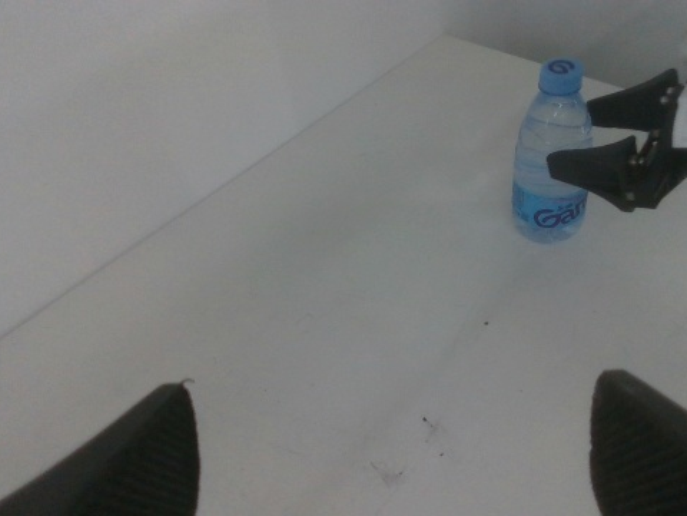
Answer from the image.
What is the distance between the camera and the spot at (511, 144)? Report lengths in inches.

Close to 27.1 in.

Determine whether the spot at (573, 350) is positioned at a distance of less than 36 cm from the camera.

no

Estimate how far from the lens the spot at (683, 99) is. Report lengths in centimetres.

The depth is 41.2 cm.

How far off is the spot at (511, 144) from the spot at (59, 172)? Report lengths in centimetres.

44.5 cm

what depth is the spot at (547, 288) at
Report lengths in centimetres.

Roughly 54.7 cm from the viewpoint.

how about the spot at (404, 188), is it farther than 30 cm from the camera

yes

